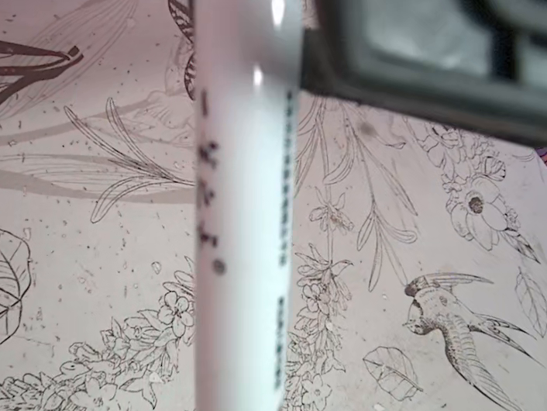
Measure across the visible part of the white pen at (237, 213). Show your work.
Real size: about 1.2 cm
Opposite edges: (196, 214), (290, 212)
Size in the image = sqrt((290 - 196)^2 + (214 - 212)^2) = 94 px
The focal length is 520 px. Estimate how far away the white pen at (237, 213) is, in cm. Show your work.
Depth = focal length * real size / size in the image = 520 * 1.2 / 94 = 6.6 cm
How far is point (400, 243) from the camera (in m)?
0.41
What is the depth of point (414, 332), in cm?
37.3
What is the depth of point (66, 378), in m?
0.25
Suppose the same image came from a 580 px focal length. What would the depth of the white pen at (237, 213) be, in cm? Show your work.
Depth = focal length * real size / size in the image = 580 * 1.2 / 94 = 7.4 cm
